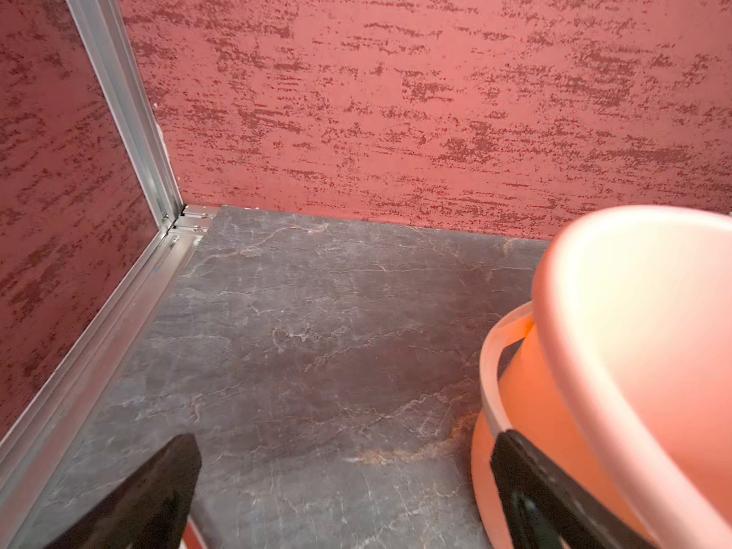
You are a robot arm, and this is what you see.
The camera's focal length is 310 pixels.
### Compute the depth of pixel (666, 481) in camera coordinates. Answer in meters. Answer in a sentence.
Pixel (666, 481) lies at roughly 0.091m from the camera.

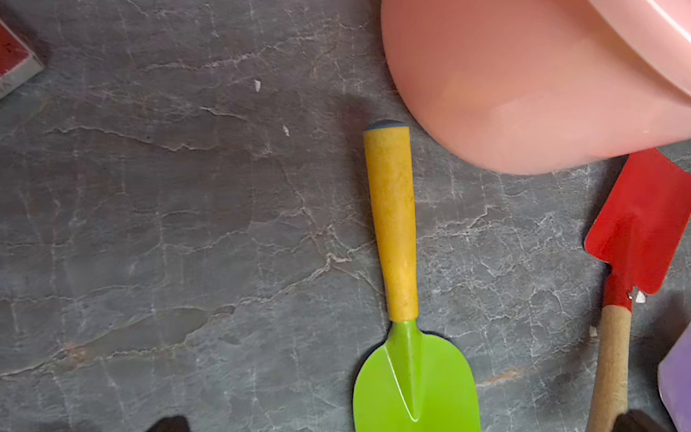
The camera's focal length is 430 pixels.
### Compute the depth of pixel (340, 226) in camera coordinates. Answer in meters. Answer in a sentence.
Pixel (340, 226) lies at roughly 0.255m from the camera.

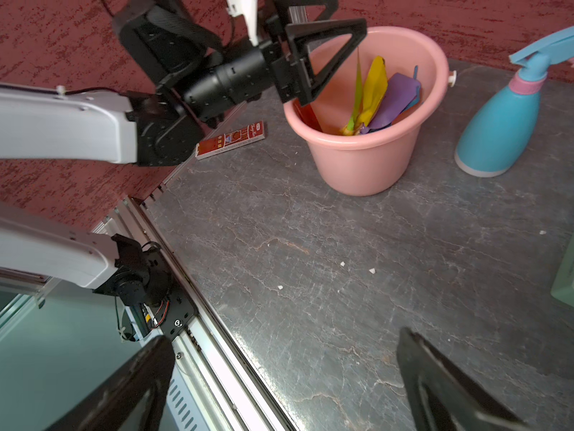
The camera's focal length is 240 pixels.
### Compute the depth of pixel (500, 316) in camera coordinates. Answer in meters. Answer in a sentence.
Pixel (500, 316) lies at roughly 0.331m from the camera.

